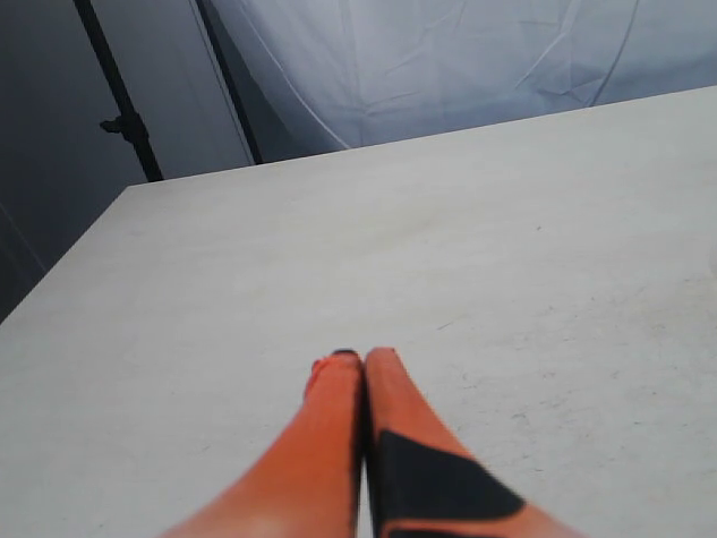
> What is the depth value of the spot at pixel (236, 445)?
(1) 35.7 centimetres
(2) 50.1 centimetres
1
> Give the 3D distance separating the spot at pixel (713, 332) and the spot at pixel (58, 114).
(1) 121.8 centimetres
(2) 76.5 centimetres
1
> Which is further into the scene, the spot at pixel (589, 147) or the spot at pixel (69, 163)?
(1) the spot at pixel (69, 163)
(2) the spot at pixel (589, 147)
1
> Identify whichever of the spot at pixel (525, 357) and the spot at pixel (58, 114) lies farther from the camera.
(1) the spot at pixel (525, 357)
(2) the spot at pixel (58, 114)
2
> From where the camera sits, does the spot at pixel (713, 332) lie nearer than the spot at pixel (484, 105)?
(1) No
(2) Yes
2
